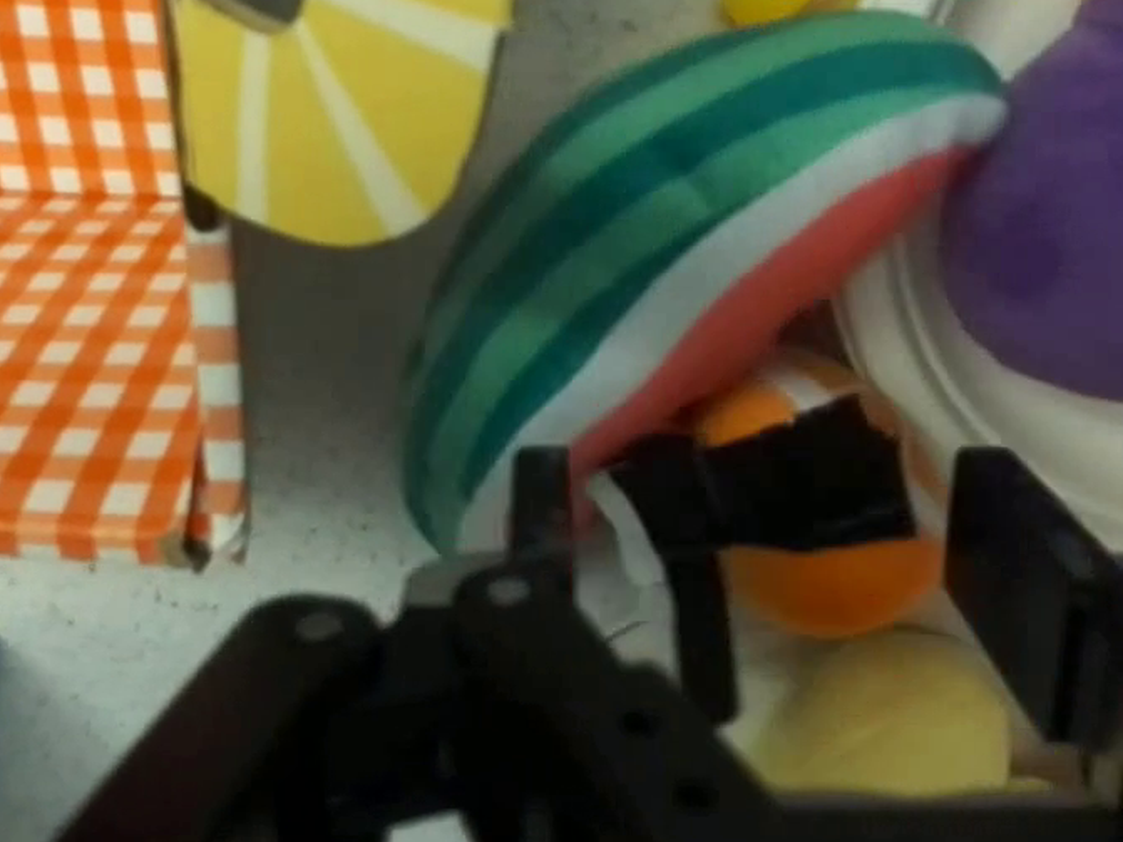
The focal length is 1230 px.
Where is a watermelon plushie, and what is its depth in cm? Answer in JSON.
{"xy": [738, 168], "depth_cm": 17.6}
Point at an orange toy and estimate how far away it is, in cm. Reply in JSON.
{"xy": [834, 595], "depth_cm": 21.6}
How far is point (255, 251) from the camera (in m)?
0.25
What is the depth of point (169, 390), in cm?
18.4
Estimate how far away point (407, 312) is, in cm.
25.2
